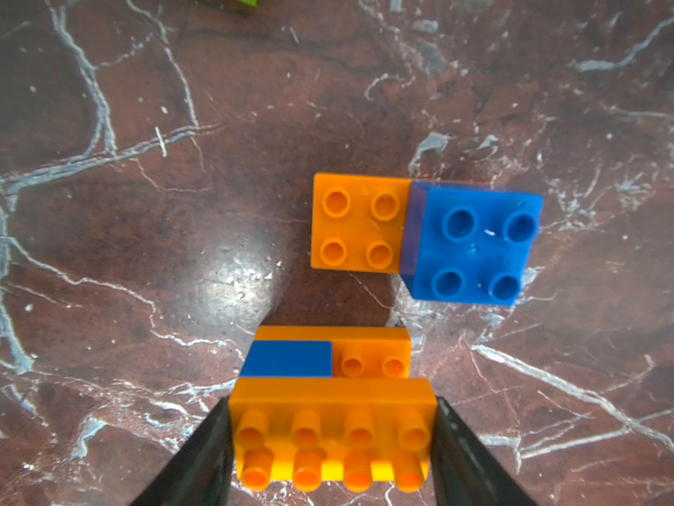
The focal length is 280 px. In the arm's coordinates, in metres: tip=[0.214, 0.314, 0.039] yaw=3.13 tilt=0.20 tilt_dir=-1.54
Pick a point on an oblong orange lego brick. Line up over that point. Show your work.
Oblong orange lego brick: at (369, 350)
Spot straight below the gripper: (332, 410)
Error right in the picture: about 0.014 m
Error up in the picture: about 0.008 m
Picture right, in the arm's axes = (cos(yaw), sin(yaw)) = (cos(3.13), sin(3.13)) = (-1.000, 0.012)
Picture up, in the arm's axes = (-sin(yaw), cos(yaw)) = (-0.012, -1.000)
Move = error right * picture right + error up * picture up = 0.014 * (-1.000, 0.012) + 0.008 * (-0.012, -1.000) = (-0.014, -0.008) m
New position = tip + move = (0.214, 0.314) + (-0.014, -0.008) = (0.200, 0.306) m
Length of the move = sqrt((-0.014)^2 + (-0.008)^2) = 0.016 m
Already lined up (within 0.02 m)? 0.016 < 0.02, so yes
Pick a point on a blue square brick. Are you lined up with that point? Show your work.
Blue square brick: at (276, 359)
Spot straight below the gripper: (332, 410)
Error right in the picture: about -0.020 m
Error up in the picture: about 0.012 m
Picture right, in the arm's axes = (cos(yaw), sin(yaw)) = (cos(3.13), sin(3.13)) = (-1.000, 0.012)
Picture up, in the arm's axes = (-sin(yaw), cos(yaw)) = (-0.012, -1.000)
Move = error right * picture right + error up * picture up = -0.020 * (-1.000, 0.012) + 0.012 * (-0.012, -1.000) = (0.020, -0.012) m
New position = tip + move = (0.214, 0.314) + (0.020, -0.012) = (0.234, 0.302) m
Length of the move = sqrt(0.020^2 + (-0.012)^2) = 0.023 m
Lined up (within 0.02 m)? 0.023 >= 0.02, so no
